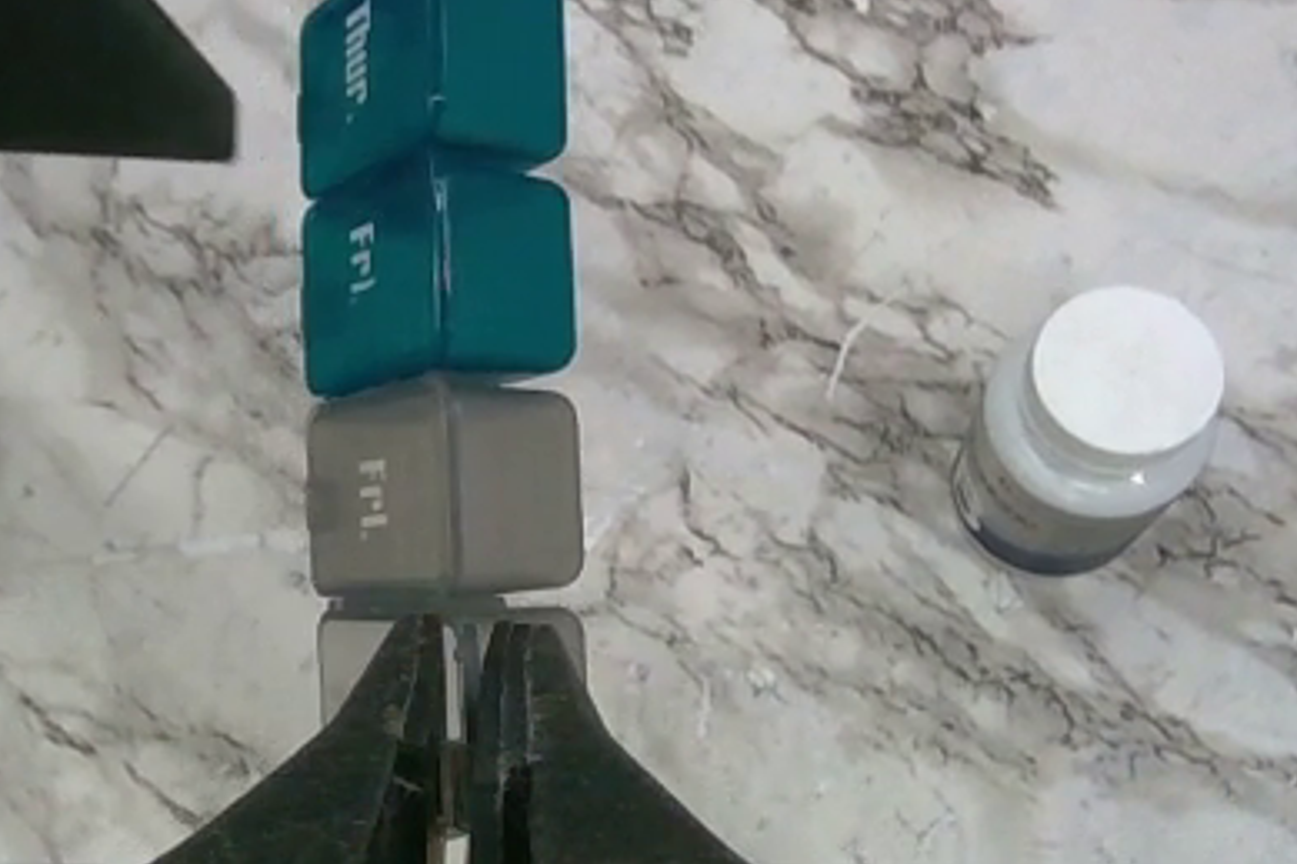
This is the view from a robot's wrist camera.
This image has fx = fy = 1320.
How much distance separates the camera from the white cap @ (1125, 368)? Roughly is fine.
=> Around 27 cm
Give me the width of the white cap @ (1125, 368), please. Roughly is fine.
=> Around 4 cm
